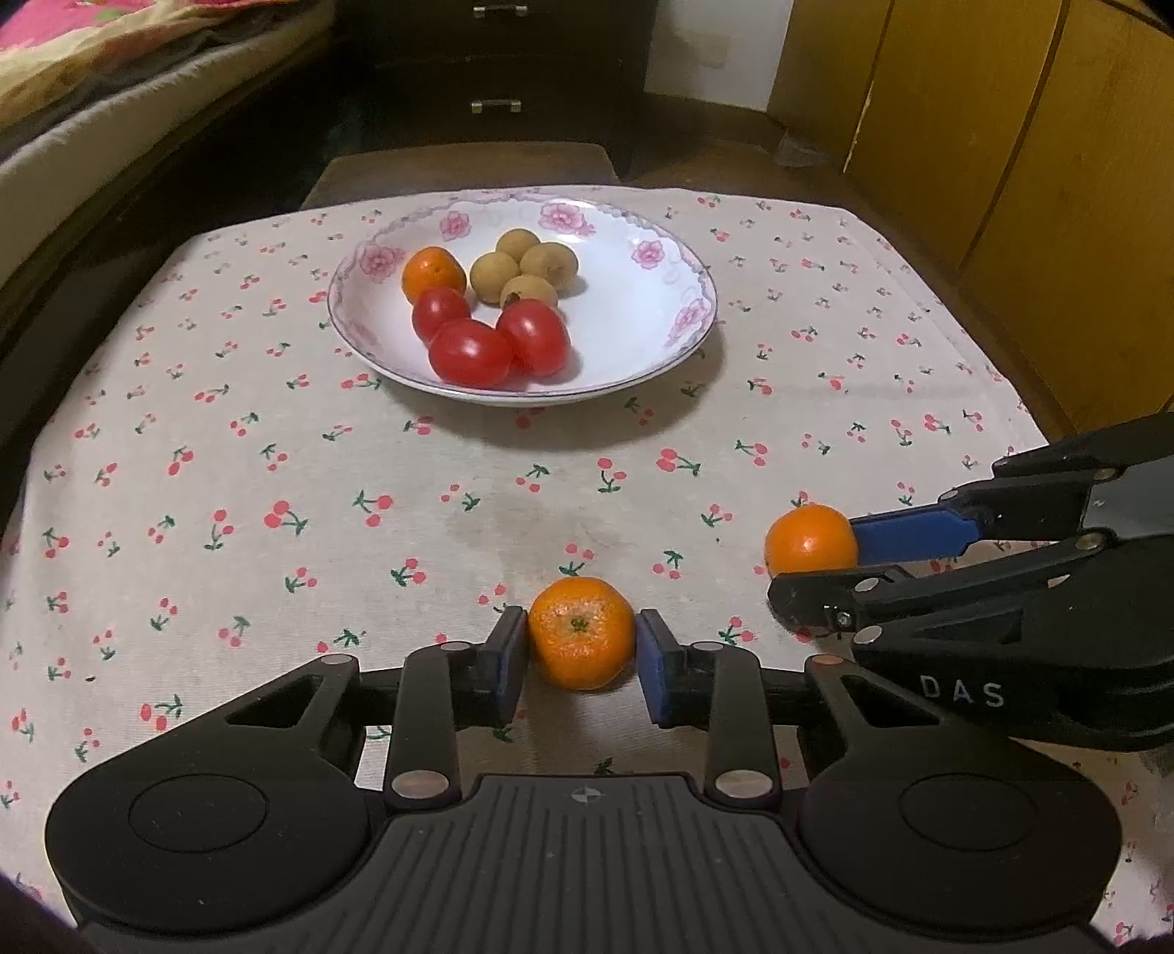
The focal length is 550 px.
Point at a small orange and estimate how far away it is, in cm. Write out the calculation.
Pixel: (582, 643)
Endpoints: (581, 577), (581, 691)
Span in pixels = 691 - 577 = 114 px
True span ≈ 3.5 cm
Depth = focal length · true span / span in pixels = 550 · 3.5 / 114 = 16.9 cm
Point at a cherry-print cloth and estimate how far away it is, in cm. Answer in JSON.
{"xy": [221, 456], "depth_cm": 20.3}
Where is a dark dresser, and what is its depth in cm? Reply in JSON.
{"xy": [507, 81], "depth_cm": 79.0}
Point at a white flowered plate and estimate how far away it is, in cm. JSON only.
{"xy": [646, 346], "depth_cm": 25.5}
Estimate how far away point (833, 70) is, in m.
0.857
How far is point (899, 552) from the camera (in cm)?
17.3
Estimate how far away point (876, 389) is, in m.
0.272
